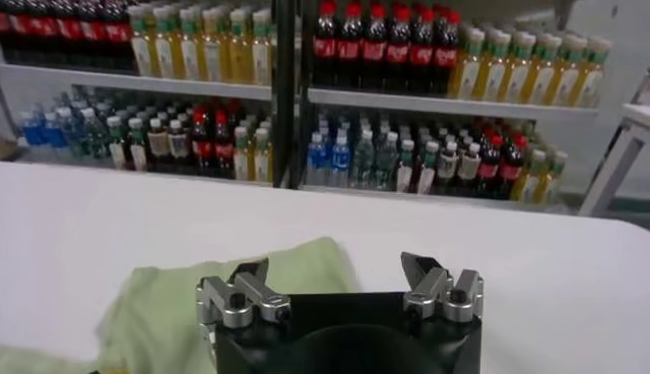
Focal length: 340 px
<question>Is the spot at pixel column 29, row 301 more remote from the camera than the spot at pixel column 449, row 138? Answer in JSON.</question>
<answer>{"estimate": false}</answer>
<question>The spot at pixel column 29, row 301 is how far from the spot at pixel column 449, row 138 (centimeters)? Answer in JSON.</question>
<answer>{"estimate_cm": 111.4}</answer>
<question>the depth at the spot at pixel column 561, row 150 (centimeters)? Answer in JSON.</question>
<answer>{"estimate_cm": 119.4}</answer>
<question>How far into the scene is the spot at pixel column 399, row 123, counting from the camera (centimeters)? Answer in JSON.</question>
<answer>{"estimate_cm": 124.1}</answer>
